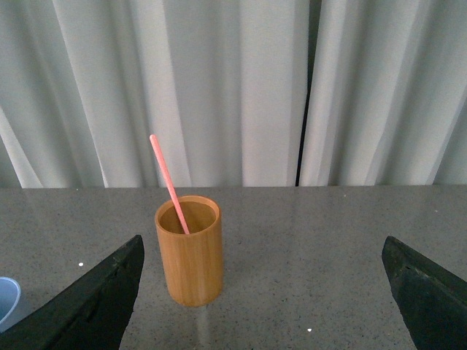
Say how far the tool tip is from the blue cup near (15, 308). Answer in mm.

300 mm

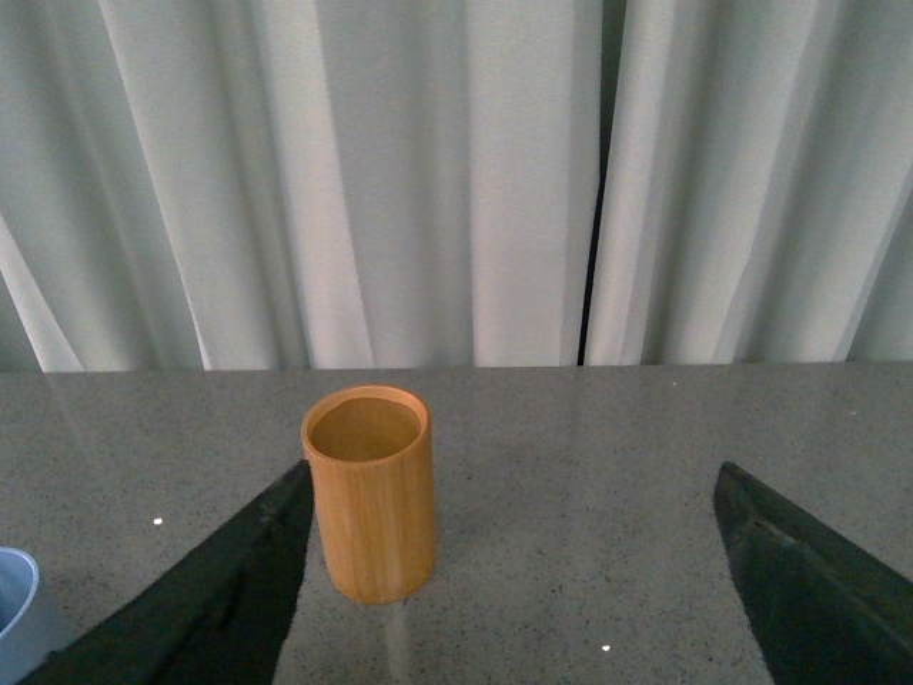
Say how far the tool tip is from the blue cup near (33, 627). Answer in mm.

309 mm

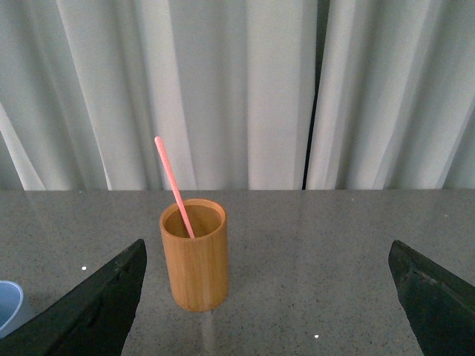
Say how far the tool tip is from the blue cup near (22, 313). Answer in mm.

307 mm

